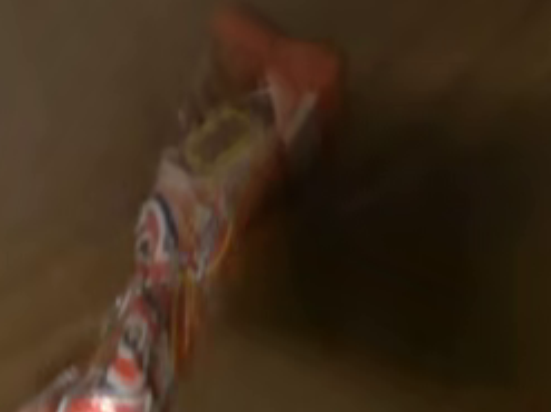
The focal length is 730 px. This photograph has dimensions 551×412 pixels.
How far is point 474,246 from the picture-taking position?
239 mm

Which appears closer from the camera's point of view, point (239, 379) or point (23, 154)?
point (239, 379)

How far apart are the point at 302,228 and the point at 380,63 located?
69mm

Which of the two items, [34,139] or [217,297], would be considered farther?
[34,139]

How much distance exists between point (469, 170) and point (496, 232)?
0.02m

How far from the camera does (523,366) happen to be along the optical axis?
0.22 m

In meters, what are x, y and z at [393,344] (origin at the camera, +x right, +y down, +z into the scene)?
(0.036, 0.043, 0.233)

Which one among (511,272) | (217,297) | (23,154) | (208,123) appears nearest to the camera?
(511,272)

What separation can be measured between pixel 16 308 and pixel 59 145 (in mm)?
72

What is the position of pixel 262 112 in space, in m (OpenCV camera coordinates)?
(-0.006, -0.035, 0.277)

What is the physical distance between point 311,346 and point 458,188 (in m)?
0.07

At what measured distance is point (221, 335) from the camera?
249 millimetres

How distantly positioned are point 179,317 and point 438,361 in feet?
0.28

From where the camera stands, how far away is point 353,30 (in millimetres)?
283

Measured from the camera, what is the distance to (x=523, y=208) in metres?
0.24

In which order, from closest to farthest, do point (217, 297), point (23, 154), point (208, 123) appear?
point (217, 297)
point (208, 123)
point (23, 154)

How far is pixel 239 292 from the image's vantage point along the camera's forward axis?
0.25m

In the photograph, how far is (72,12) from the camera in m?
0.33

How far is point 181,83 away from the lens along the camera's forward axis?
0.973 ft

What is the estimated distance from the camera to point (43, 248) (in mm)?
284

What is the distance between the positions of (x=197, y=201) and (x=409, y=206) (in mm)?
75

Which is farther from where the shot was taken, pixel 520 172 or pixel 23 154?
pixel 23 154

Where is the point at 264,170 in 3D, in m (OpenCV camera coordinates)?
(-0.005, -0.013, 0.269)
